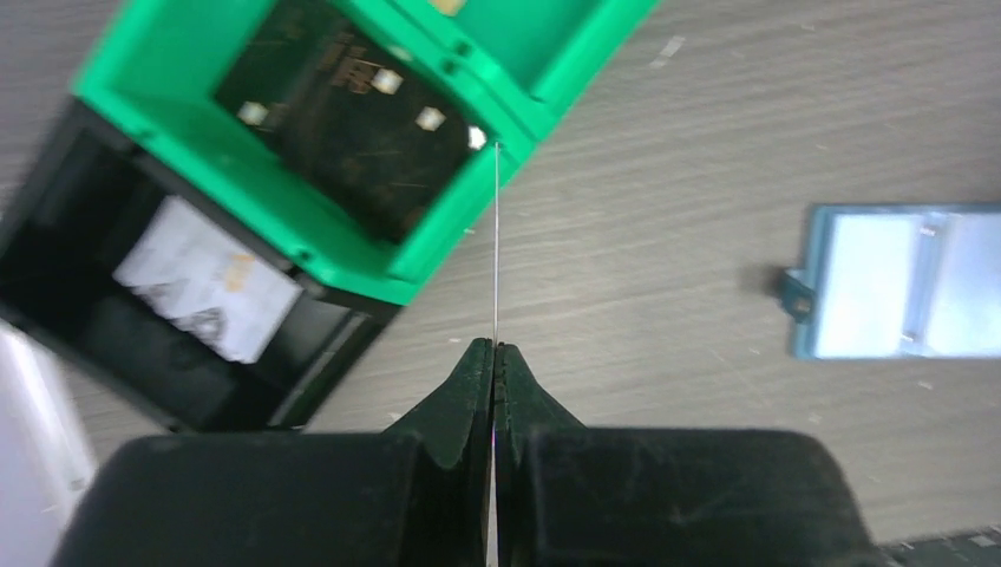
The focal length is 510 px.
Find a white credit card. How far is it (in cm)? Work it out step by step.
Location: (196, 274)
Endpoints: (141, 236), (275, 330)
Span in pixels = √((275 - 141)² + (330 - 236)²) = 164 px
True span ≈ 10.0 cm
Distance from the camera = focal length · true span / span in pixels = 510 · 10.0 / 164 = 31.1 cm
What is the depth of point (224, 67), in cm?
28.8
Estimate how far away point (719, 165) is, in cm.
31.5
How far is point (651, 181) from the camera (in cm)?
31.7
